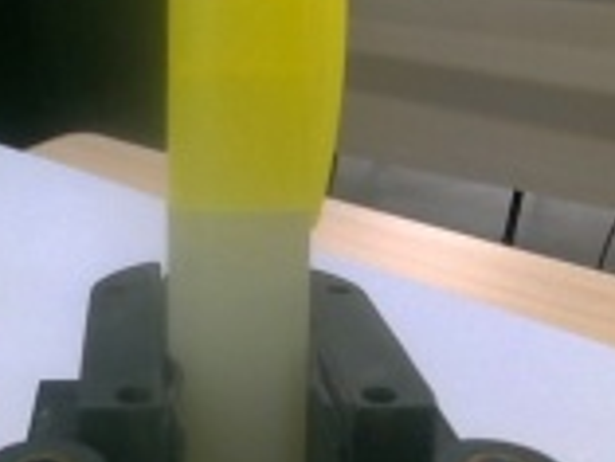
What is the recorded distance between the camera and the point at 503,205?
1.938 m

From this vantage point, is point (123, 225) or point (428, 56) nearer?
point (123, 225)

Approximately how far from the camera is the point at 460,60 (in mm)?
1616

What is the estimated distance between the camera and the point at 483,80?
1.605 meters

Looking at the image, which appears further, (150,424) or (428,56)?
(428,56)

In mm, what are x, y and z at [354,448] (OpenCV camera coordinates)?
(4, 19, 74)

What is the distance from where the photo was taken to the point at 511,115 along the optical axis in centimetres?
160.0

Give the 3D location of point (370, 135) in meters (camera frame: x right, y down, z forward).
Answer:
(0.115, -0.188, 1.763)

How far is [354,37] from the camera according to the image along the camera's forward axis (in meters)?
1.713

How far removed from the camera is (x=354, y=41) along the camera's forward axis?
5.637ft

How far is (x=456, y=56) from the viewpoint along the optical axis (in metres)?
1.617

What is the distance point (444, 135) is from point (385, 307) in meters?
1.292

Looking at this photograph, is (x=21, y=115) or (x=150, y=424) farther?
(x=21, y=115)

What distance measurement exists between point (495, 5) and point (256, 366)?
1.557m

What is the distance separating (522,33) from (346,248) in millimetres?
1124

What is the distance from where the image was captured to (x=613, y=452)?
13.03 inches

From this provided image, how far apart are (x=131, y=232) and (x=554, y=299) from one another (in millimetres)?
232

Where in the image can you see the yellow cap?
[252,9]
